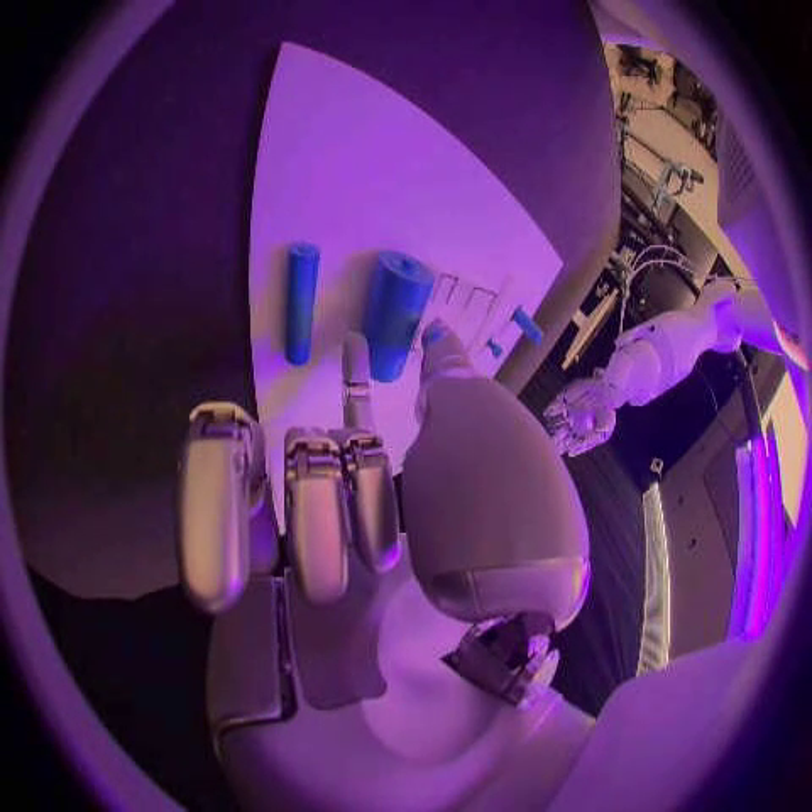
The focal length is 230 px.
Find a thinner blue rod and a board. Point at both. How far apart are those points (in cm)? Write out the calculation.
Thinner blue rod: at (300, 300), depth ~ 9.3 cm
Board: at (337, 188), depth ~ 8.3 cm
Gap in the image plane ~ 4.4 cm
Depth gap = 9.3 - 8.3 = 1.0 cm
Total distance = sqrt(gap in the image plane**2 + depth gap**2) = sqrt(4.4**2 + 1.0**2) = 4.5 cm
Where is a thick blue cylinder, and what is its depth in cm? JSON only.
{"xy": [395, 313], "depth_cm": 11.7}
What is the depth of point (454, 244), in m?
0.14
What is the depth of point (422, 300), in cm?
11.6
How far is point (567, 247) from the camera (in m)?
0.25
